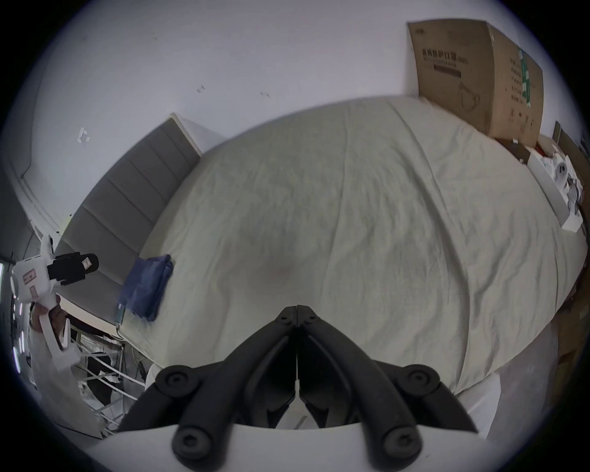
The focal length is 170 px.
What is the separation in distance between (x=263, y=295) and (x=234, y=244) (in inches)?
5.67

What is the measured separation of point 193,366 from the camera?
0.225 metres

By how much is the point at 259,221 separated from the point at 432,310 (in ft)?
1.173

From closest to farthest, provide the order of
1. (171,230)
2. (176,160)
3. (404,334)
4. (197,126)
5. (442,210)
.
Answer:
(404,334), (442,210), (171,230), (176,160), (197,126)

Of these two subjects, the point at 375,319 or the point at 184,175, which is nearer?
the point at 375,319

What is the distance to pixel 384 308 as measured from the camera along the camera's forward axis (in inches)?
7.98

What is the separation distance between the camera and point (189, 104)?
753 mm

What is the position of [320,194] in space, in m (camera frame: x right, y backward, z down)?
(0.055, -0.365, -0.089)

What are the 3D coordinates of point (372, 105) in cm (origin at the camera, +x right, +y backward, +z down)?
(36.3, -61.2, -60.6)

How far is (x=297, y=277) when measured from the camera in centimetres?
27.5

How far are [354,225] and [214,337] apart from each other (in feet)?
1.038

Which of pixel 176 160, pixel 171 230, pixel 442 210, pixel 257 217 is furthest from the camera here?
pixel 176 160

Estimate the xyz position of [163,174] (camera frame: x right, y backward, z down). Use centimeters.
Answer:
(-69.2, -71.1, -32.5)

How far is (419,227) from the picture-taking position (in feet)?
0.803

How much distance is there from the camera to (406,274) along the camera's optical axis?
0.708ft

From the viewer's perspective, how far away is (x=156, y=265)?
1.271 feet

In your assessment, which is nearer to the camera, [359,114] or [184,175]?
[359,114]

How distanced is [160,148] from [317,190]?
92.5cm

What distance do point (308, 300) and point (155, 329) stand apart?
386 millimetres

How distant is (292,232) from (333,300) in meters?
0.151

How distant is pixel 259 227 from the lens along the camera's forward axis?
1.207 ft

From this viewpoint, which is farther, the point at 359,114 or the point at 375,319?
the point at 359,114

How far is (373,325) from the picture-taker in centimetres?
19.5
